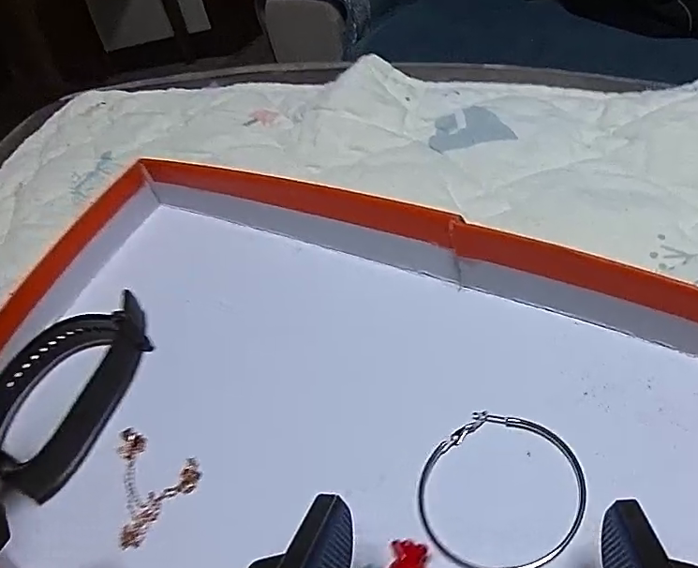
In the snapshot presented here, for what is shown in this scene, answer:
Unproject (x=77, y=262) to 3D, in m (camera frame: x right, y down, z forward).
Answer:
(-0.141, -0.014, 0.274)

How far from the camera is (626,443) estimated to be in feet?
0.50

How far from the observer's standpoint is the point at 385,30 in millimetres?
1289

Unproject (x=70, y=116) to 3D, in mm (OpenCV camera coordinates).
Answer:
(-274, -164, 495)

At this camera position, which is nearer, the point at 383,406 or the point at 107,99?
the point at 383,406

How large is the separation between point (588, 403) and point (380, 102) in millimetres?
218

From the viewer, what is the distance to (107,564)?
0.17 metres

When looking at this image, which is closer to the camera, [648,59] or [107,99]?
[107,99]

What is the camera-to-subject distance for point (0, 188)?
0.44 m

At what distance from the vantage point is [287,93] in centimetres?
37.3

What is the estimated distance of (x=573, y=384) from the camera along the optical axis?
0.17 m

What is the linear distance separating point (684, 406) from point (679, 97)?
18.5 centimetres

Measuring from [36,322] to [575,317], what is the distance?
24.7cm

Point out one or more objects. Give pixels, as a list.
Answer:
- silver hoop earring (501,494)

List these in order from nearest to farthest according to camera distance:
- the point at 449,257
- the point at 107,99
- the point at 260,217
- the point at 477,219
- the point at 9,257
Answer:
the point at 449,257 → the point at 477,219 → the point at 260,217 → the point at 9,257 → the point at 107,99

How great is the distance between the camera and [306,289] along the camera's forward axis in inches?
9.15

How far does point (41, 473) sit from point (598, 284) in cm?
21.6

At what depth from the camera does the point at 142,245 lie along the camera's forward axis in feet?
0.94
